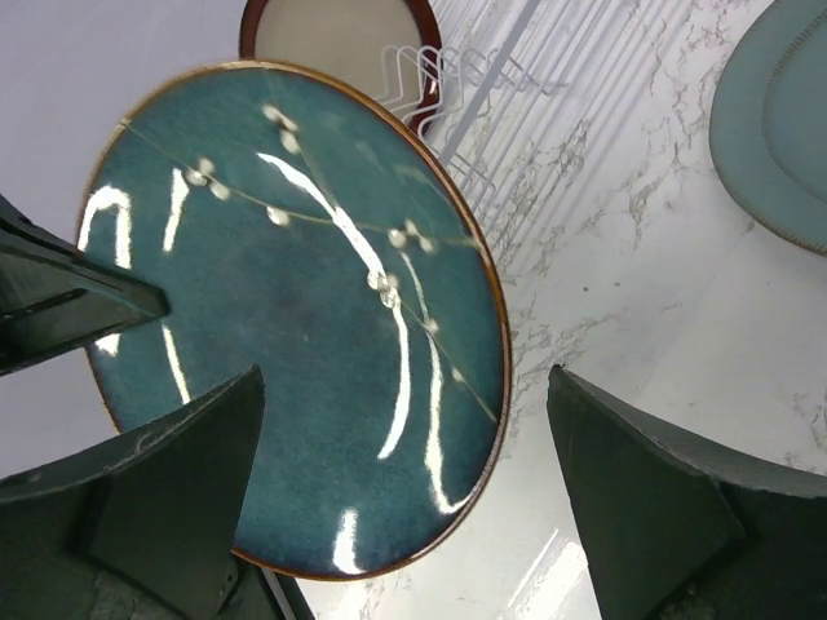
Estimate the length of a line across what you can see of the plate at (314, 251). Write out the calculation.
Actual size: about 20.5 cm
Edges: (119, 126), (474, 500)
Size in the image = sqrt((474 - 119)^2 + (500 - 126)^2) = 516 px
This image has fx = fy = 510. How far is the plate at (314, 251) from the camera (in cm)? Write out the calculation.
Depth = focal length * actual size / size in the image = 510 * 20.5 / 516 = 20.3 cm
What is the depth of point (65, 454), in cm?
77.0
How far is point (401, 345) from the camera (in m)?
0.185
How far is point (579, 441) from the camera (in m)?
0.122
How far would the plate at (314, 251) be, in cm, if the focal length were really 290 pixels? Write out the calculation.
Depth = focal length * actual size / size in the image = 290 * 20.5 / 516 = 11.5 cm
